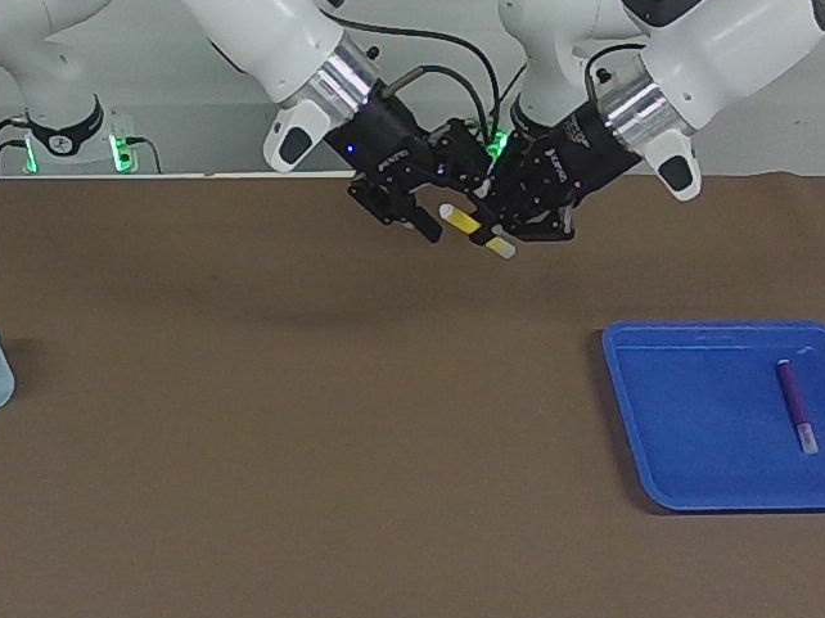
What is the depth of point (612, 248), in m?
1.16
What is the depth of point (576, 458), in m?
0.97
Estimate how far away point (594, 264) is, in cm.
114.2
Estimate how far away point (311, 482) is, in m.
0.94
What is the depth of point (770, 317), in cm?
106.7
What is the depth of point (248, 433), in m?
0.98
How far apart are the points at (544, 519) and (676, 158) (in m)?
0.44
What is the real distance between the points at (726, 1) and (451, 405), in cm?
54.7
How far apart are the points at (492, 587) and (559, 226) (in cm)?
40.9
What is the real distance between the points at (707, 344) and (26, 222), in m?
0.98
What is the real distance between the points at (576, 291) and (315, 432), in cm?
43.2
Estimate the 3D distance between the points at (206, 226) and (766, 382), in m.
0.80
